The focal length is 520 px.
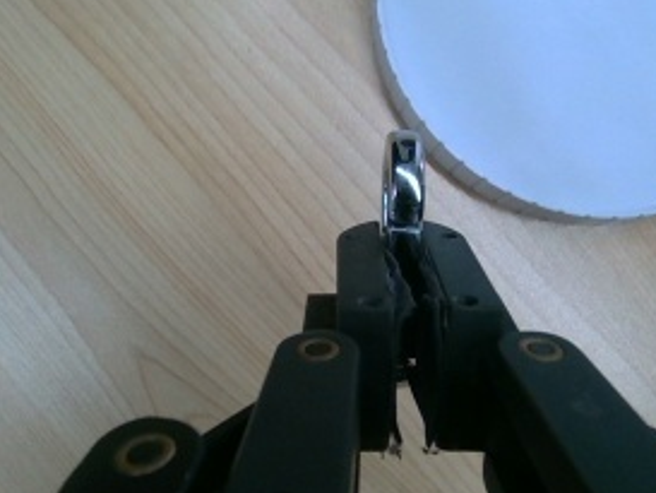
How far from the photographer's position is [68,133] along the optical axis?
0.202 m

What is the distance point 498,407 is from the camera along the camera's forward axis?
0.242 feet

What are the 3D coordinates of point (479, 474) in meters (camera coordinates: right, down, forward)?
(0.056, 0.084, 0.191)

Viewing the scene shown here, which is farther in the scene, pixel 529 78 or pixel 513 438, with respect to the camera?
pixel 529 78

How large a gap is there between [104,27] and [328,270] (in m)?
0.129

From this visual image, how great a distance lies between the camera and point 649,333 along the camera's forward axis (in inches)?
7.67

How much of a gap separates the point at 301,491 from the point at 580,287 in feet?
0.580

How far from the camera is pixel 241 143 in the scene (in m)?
0.201

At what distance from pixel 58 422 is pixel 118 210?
3.12 inches

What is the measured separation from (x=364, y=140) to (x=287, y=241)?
49 millimetres

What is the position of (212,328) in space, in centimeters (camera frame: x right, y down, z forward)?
(-4.2, 3.0, 19.6)

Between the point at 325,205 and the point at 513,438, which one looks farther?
the point at 325,205

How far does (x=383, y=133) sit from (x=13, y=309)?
0.152 m

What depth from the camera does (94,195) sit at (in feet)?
0.655

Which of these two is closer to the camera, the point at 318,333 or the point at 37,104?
the point at 318,333

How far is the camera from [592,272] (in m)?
0.197

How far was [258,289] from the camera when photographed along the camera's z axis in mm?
197

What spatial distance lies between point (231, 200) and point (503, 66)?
114 mm

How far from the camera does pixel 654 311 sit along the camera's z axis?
7.69 inches

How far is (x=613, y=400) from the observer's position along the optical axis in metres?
0.060

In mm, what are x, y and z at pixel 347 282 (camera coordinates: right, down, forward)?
(3, 6, 88)
